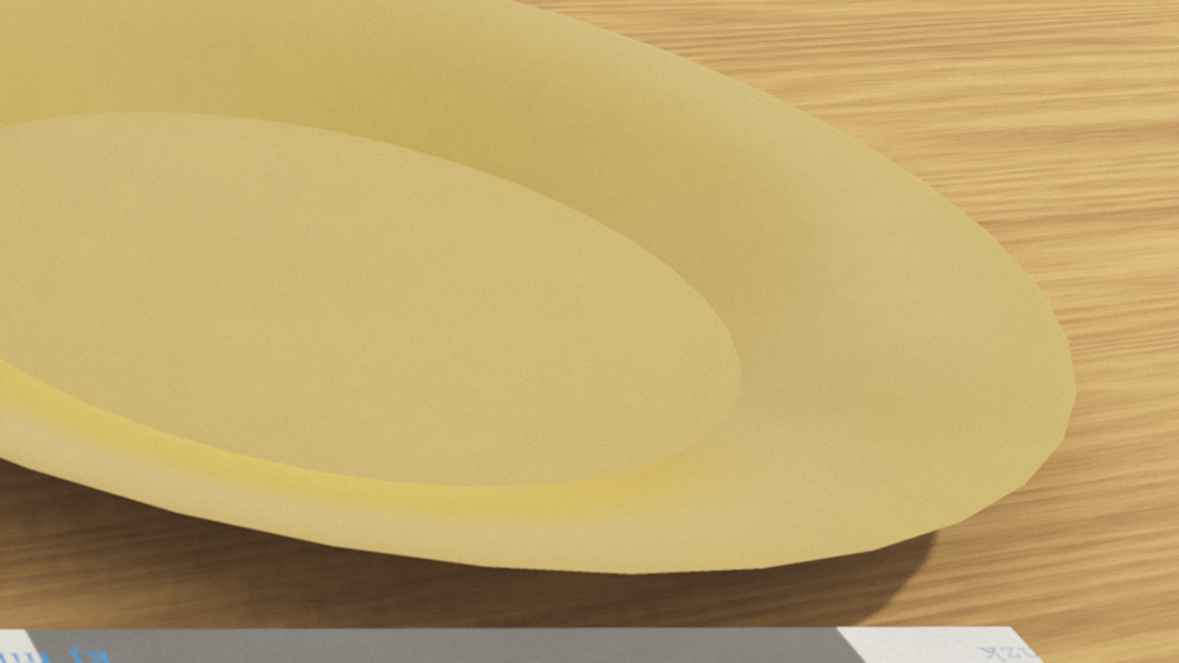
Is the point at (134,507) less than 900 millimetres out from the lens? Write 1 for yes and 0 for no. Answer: 1
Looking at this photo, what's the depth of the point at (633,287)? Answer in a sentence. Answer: The range from the camera to the point at (633,287) is 652 millimetres.
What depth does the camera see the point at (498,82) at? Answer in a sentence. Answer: The distance from the camera to the point at (498,82) is 700 millimetres.
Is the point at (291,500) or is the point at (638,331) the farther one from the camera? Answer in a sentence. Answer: Between the point at (291,500) and the point at (638,331), the object deeper in the scene is the point at (638,331).
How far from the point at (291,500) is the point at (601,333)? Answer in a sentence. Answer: Taking depth into account, the point at (601,333) and the point at (291,500) are 104 millimetres apart.
